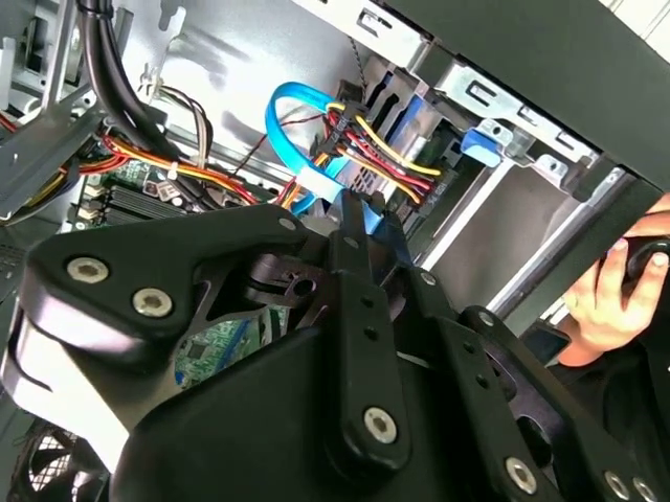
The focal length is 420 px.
Estimate how far from the lens the surface at (x=513, y=83) is.
A: 14.7 cm
B: 23.4 cm
C: 9.2 cm
D: 37.2 cm
-> A
How far off is the surface at (x=513, y=83) from the surface at (x=566, y=16)?
A: 2.5 cm
B: 5.1 cm
C: 1.2 cm
D: 10.5 cm
-> A
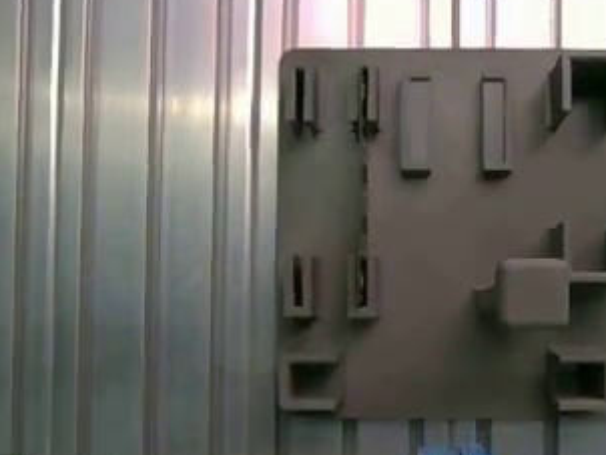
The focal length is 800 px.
Estimate how far from the lens the surface at (x=249, y=383) is.
A: 47.3 cm
B: 87.8 cm
C: 302.2 cm
D: 162.9 cm
-> A
How far off is the surface at (x=576, y=111) from the surface at (x=384, y=195)?
A: 21.9 cm
B: 38.9 cm
C: 6.9 cm
D: 12.3 cm
-> D
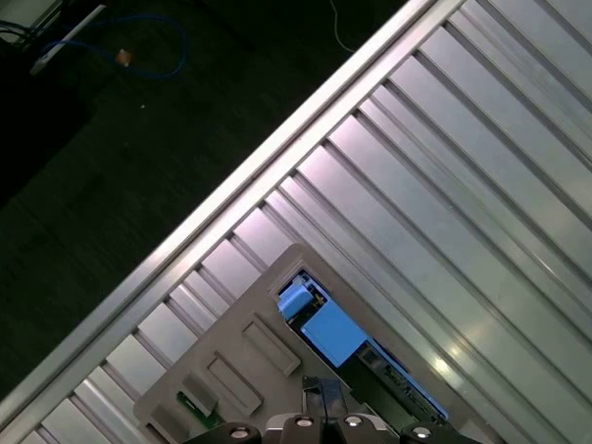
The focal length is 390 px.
Estimate how far from the lens the surface at (x=555, y=428) is.
A: 17.1 cm
B: 33.9 cm
-> B
How far off is the surface at (x=9, y=230) from the surface at (x=454, y=322)?
A: 125.2 cm
B: 80.9 cm
-> A
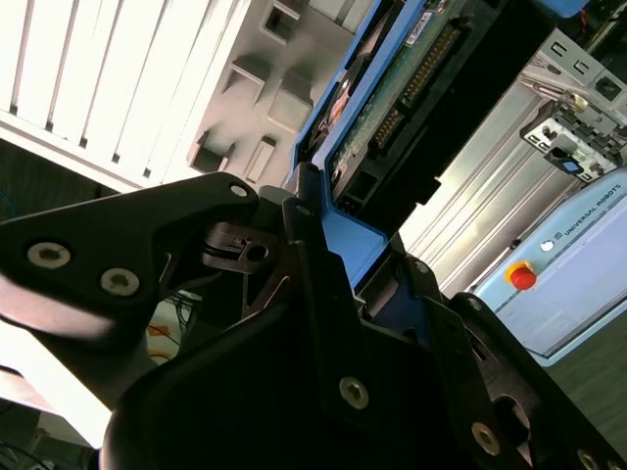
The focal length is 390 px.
Estimate how far from the lens the surface at (x=121, y=231) is.
A: 8.0 cm
B: 13.8 cm
C: 4.6 cm
-> A
How far off is the surface at (x=100, y=289) from the surface at (x=551, y=190)?
A: 99.3 cm
B: 55.3 cm
C: 30.7 cm
D: 17.1 cm
-> B
